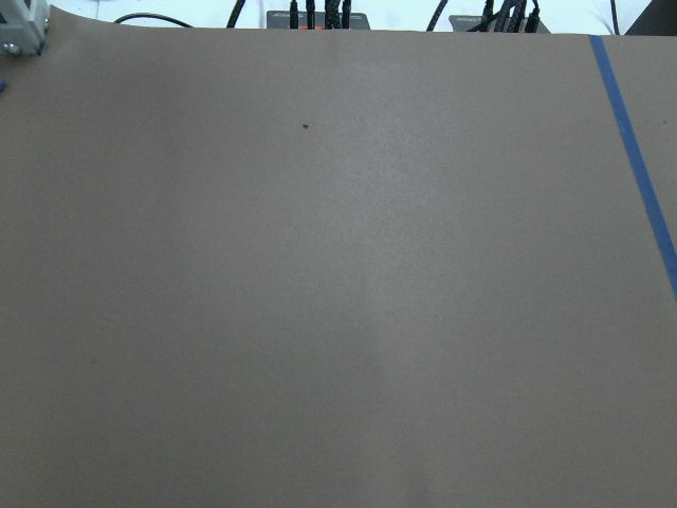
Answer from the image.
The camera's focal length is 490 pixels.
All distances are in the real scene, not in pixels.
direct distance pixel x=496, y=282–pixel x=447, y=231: 40 millimetres.
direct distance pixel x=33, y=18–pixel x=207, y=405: 240 millimetres.
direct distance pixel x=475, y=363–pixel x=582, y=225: 114 millimetres.
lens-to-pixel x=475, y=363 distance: 259 millimetres.
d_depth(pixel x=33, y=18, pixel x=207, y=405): 42 millimetres.
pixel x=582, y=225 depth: 298 millimetres.
